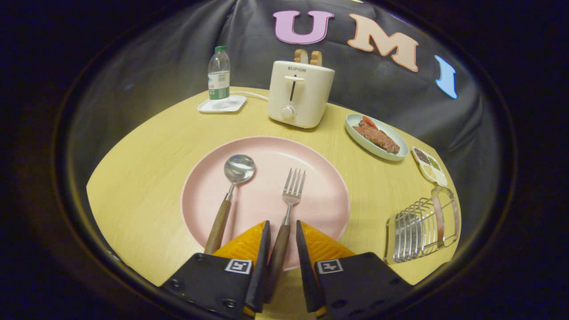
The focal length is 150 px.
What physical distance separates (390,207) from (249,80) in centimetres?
84.2

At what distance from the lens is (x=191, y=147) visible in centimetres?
24.2

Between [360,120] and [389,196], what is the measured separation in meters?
0.295

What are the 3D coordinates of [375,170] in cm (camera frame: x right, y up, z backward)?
(18.1, -1.1, -26.1)

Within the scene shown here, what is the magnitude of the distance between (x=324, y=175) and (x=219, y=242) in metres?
0.172

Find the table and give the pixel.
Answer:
(146,169)

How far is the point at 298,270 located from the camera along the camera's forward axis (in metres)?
0.123

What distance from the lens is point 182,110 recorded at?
0.355m

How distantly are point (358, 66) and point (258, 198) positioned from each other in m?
0.674

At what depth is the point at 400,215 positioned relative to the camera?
15.6cm

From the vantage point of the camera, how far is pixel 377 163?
0.280 m

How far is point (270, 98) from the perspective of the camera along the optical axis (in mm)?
294

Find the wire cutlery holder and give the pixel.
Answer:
(422, 227)

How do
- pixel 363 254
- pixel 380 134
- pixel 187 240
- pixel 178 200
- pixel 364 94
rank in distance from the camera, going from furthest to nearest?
pixel 364 94
pixel 380 134
pixel 178 200
pixel 187 240
pixel 363 254

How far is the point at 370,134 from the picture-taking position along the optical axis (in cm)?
29.8

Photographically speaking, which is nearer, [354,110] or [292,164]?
[292,164]

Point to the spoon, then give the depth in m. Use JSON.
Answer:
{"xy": [222, 216], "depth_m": 0.125}

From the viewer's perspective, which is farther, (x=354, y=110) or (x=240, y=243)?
(x=354, y=110)

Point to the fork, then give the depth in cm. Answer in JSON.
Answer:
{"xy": [289, 209], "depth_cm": 16.7}

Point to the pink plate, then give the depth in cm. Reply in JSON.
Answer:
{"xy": [320, 209], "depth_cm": 17.9}

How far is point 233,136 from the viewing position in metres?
0.280

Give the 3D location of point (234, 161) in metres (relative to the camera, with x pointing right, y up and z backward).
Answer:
(-0.078, 0.008, -0.204)
